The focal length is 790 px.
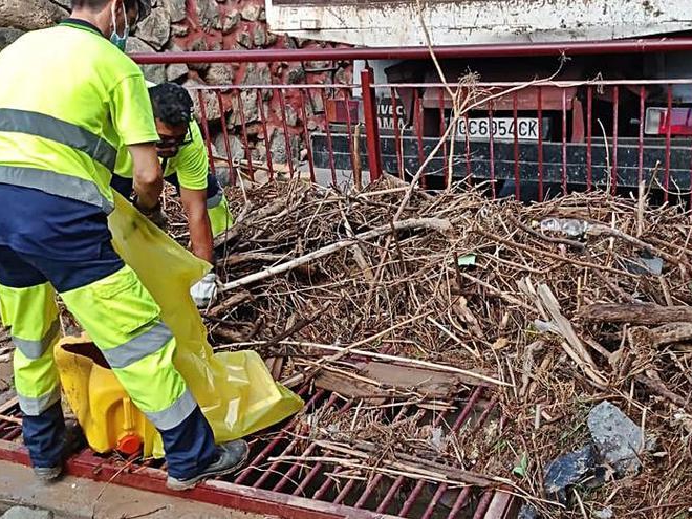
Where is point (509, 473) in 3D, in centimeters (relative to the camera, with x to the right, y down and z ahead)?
(55, 72, 264)

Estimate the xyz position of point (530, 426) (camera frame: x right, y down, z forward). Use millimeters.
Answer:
(661, 599, 2809)

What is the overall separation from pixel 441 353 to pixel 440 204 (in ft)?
3.60

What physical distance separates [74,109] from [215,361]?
1074 millimetres

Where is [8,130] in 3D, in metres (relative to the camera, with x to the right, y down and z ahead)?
(-1.01, -0.39, 2.44)

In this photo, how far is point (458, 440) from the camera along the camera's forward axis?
2.86 metres

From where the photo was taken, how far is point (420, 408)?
3.12m

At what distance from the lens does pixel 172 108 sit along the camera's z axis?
2969 millimetres

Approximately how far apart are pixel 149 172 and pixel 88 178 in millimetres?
180

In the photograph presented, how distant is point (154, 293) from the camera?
2.77m

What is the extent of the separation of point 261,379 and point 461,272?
3.72 ft

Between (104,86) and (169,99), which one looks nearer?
(104,86)

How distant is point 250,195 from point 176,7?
3121mm

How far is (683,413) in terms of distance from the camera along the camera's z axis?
265 cm

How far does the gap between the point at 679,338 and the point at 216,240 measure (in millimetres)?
2188

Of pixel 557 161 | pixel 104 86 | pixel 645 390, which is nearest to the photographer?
pixel 104 86

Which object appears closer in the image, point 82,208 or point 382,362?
point 82,208

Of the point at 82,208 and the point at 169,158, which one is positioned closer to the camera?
the point at 82,208

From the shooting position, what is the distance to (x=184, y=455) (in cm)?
270

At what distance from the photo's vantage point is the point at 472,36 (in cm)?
466

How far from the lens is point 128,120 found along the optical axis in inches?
96.0

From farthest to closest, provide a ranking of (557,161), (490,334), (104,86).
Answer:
1. (557,161)
2. (490,334)
3. (104,86)

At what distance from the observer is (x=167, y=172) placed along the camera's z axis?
3163 mm
